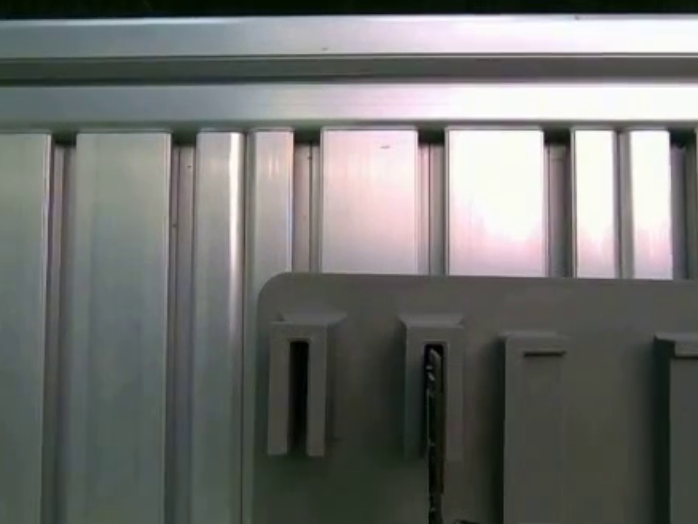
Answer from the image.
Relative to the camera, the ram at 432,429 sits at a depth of 16.1cm.
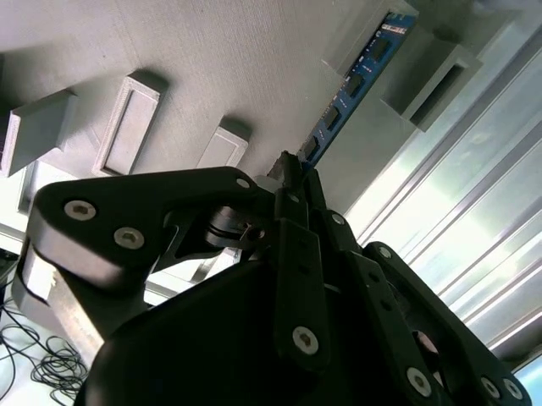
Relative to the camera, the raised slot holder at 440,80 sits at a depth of 14.4cm.
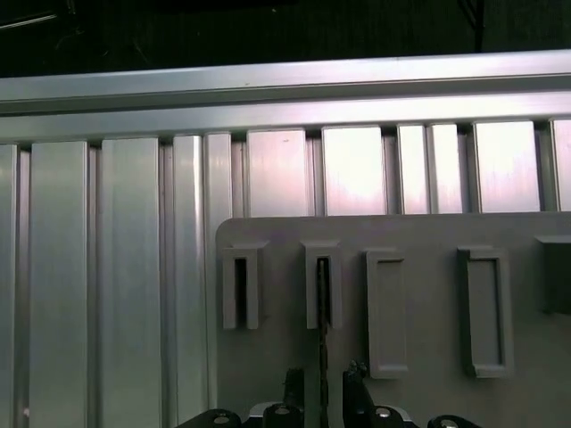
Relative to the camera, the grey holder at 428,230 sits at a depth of 17.2cm.
